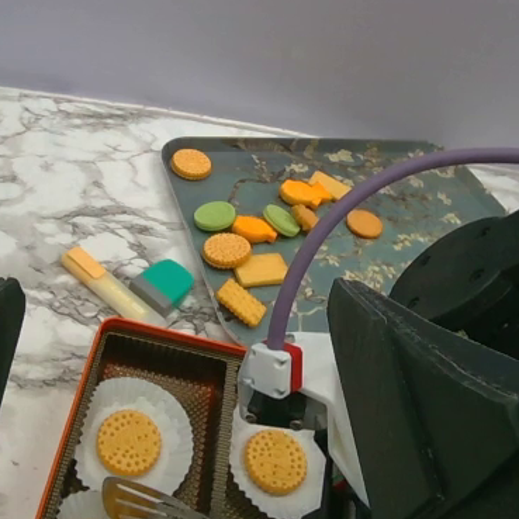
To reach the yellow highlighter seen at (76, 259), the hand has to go left.
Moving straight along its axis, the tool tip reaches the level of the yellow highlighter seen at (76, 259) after 22.0 cm.
